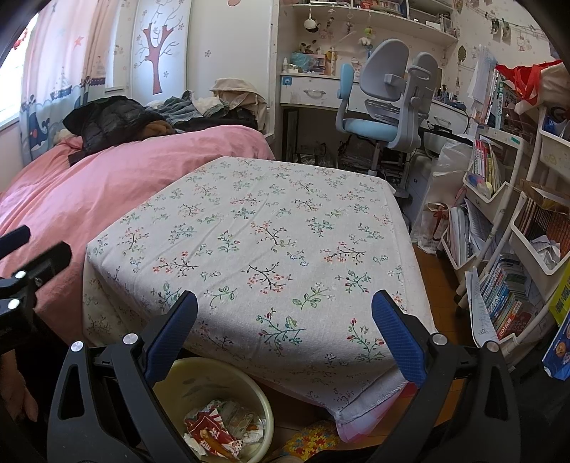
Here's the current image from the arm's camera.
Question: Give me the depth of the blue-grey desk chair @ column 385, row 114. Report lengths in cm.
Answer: 77.9 centimetres.

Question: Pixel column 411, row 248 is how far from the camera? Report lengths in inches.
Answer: 11.4 inches.

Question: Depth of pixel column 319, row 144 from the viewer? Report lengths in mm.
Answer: 1690 millimetres.

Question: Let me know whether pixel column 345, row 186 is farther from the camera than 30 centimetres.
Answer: Yes.

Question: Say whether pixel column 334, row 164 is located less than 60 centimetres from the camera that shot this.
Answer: No.

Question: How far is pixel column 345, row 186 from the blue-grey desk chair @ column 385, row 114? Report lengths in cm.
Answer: 58.4 centimetres.

